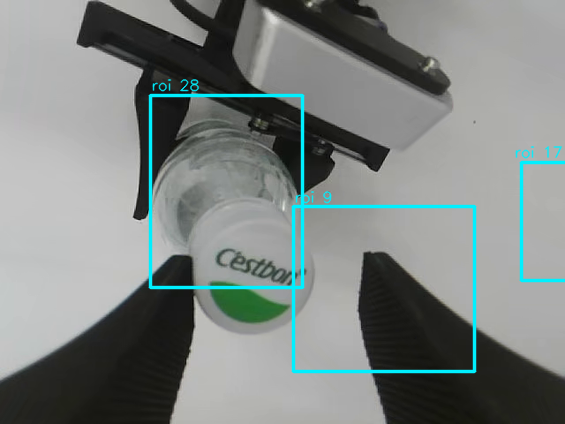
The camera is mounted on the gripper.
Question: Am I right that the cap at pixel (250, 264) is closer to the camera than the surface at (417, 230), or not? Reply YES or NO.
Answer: YES.

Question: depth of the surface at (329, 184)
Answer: 11.4 inches.

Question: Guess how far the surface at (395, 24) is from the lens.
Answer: 10.9 inches.

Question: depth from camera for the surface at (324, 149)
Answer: 8.3 inches.

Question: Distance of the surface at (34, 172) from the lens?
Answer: 9.9 inches.

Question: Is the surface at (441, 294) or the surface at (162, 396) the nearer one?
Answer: The surface at (162, 396).

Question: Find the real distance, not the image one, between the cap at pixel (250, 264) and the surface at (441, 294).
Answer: 10.5 inches.

